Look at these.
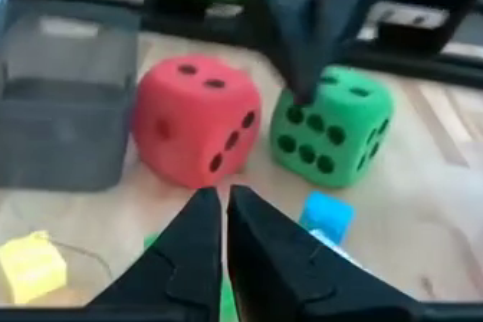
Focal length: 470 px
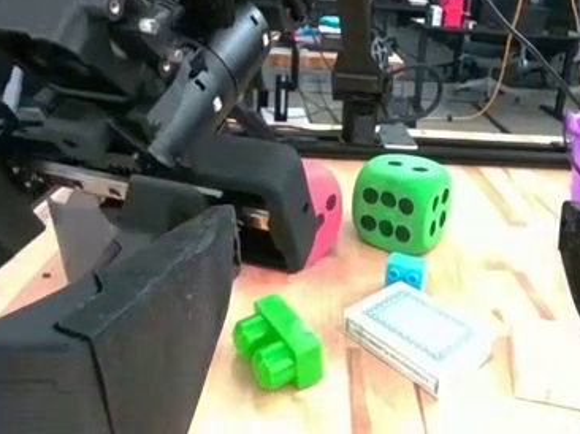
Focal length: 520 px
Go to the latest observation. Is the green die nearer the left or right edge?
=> right
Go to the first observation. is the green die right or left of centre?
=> right
